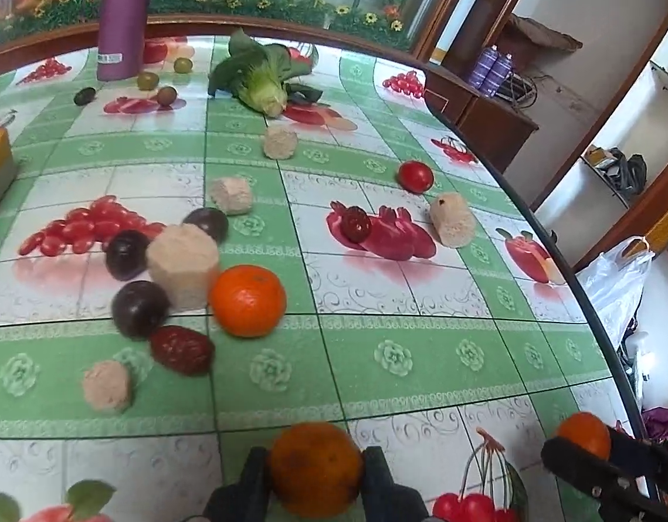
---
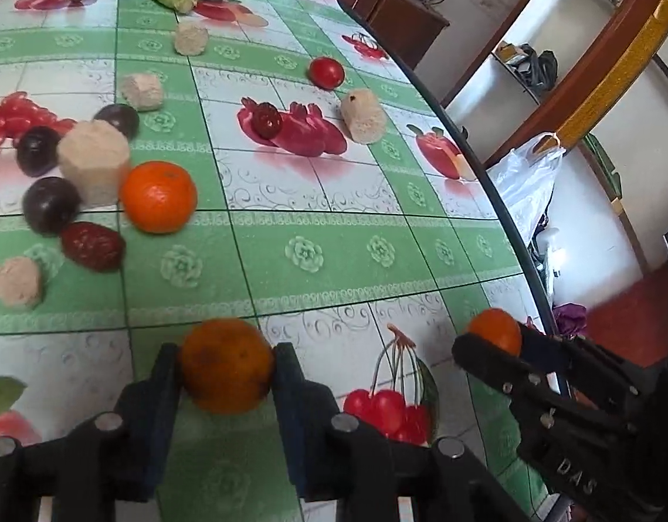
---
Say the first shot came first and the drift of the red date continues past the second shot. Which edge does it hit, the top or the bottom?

the top

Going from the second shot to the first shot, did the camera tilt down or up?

up

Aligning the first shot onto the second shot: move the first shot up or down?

up

